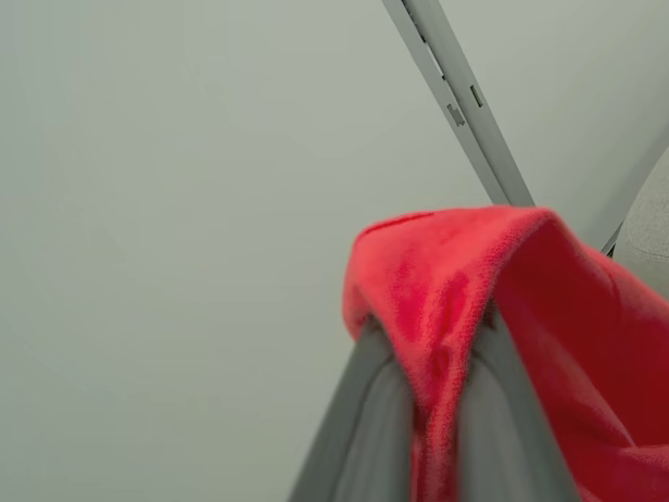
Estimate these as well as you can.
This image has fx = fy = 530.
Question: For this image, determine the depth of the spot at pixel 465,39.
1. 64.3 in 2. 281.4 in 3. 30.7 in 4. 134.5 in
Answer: 3. 30.7 in

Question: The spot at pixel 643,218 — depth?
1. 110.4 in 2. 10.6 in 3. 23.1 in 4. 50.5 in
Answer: 3. 23.1 in

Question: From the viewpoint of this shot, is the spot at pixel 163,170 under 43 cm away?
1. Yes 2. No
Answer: 2. No

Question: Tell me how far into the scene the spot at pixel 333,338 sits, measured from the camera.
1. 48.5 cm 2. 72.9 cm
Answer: 2. 72.9 cm

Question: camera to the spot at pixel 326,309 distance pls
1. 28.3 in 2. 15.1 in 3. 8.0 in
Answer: 1. 28.3 in

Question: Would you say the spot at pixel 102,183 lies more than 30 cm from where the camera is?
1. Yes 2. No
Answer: 1. Yes

